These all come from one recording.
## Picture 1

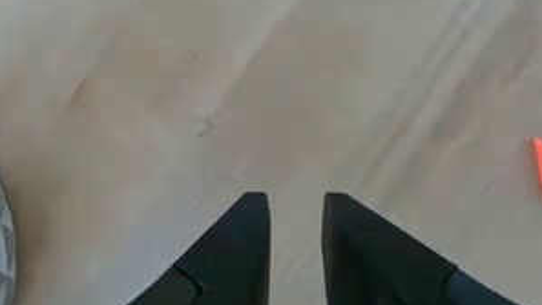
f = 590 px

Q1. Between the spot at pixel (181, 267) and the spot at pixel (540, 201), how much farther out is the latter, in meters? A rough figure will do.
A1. 0.13 metres.

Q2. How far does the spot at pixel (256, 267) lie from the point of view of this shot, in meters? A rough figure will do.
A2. 0.08 metres.

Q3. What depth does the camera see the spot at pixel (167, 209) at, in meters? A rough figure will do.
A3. 0.21 metres.

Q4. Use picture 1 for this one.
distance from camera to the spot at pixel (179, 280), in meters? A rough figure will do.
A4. 0.07 metres.

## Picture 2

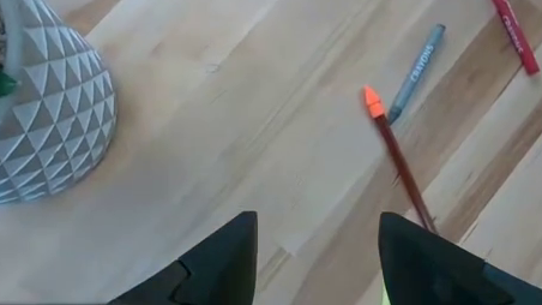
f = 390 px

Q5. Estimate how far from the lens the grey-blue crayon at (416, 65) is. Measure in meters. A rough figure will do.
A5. 0.29 metres.

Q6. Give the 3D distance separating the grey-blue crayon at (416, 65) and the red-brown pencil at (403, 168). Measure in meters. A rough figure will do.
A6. 0.08 metres.

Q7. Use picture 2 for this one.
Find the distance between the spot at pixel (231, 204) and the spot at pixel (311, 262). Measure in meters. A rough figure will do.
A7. 0.07 metres.

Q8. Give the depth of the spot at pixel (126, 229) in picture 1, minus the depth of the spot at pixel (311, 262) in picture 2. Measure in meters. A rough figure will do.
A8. -0.07 metres.

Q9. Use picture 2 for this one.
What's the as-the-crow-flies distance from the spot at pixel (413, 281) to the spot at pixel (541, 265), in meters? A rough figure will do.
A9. 0.27 metres.

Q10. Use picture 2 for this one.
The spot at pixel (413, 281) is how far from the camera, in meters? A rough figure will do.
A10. 0.08 metres.

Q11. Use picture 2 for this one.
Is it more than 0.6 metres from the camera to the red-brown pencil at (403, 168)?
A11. No.

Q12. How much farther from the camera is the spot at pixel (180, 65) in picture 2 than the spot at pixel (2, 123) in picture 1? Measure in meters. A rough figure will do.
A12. 0.09 metres.

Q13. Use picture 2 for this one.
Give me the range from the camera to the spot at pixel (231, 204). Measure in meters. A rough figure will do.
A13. 0.28 metres.

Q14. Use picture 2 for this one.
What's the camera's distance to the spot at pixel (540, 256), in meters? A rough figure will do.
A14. 0.28 metres.

